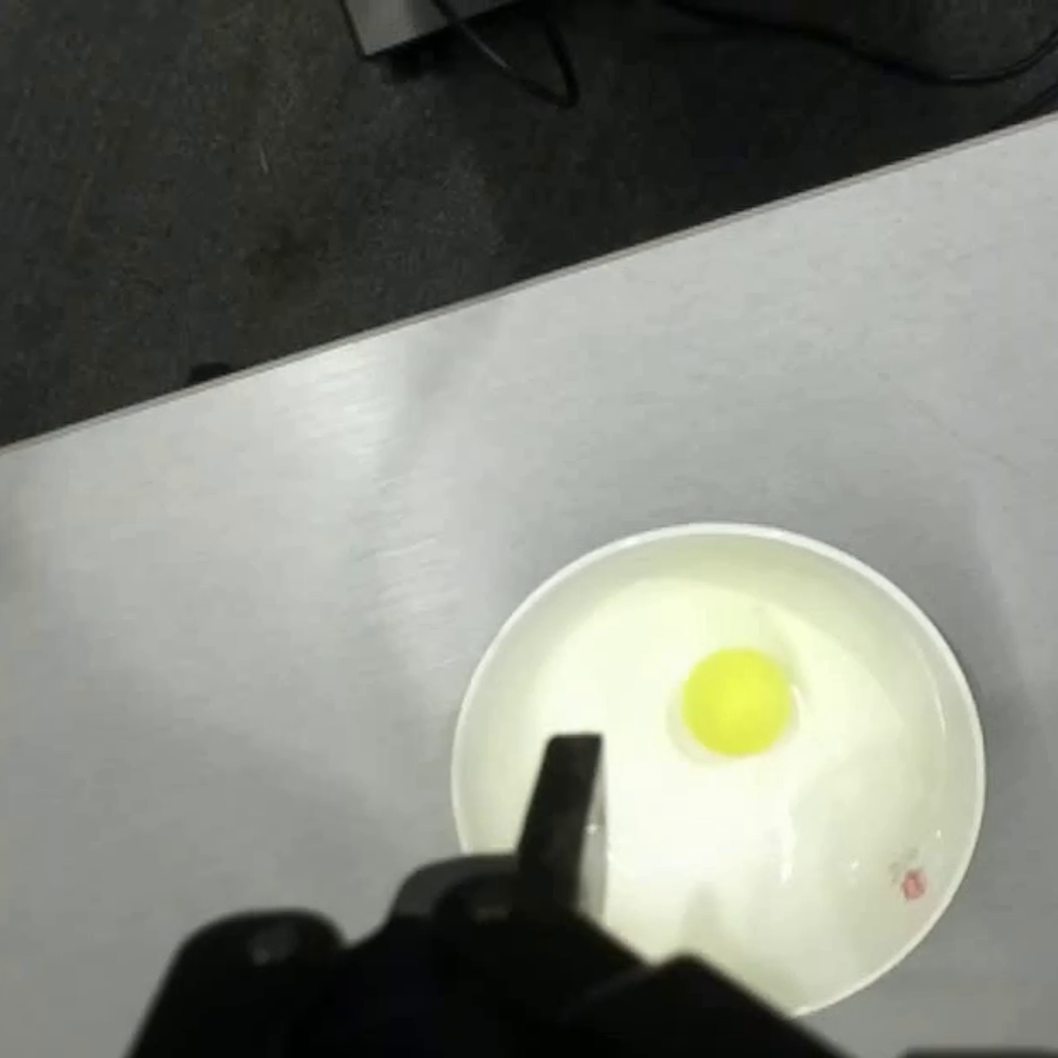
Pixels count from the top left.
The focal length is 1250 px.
- If the yellow ball were shoved to the left across the picture, would it head toward the middle or the edge?
- the middle
- Suppose the yellow ball gets flicked horizontally so it leaves the picture as soon as possible. Does it go left or right?
- right
